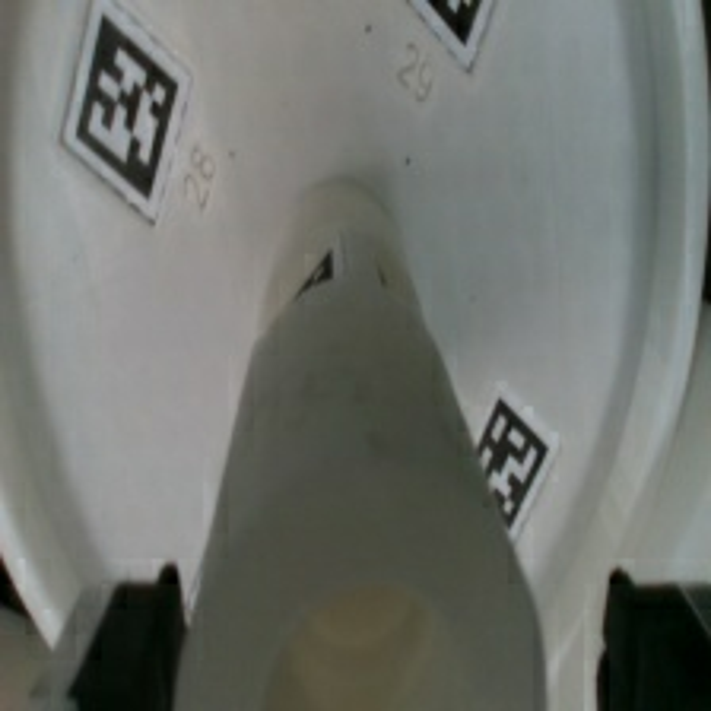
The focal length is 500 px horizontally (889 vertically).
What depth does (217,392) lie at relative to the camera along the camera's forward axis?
0.486ft

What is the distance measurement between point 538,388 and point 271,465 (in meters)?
0.119

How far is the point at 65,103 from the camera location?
0.420 feet

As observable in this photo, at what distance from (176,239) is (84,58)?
33mm

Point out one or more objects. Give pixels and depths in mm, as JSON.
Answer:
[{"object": "post", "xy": [366, 449], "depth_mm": 52}, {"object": "disc", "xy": [223, 195], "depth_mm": 136}]

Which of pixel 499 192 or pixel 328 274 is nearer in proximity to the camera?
pixel 328 274

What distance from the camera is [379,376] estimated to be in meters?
0.063

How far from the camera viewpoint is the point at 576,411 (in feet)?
0.518

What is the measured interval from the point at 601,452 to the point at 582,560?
0.021 metres

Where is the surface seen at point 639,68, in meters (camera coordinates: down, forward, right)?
(-0.043, 0.135, 0.075)

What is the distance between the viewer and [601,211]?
144 millimetres

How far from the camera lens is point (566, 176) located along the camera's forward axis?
14.2cm

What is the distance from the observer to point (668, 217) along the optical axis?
14.0 centimetres

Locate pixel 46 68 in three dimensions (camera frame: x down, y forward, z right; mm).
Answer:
(-40, 126, -79)

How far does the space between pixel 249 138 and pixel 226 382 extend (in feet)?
0.134

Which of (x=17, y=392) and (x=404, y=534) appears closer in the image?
(x=404, y=534)

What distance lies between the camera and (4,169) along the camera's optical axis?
12.9cm

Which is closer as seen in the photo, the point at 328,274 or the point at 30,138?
the point at 328,274
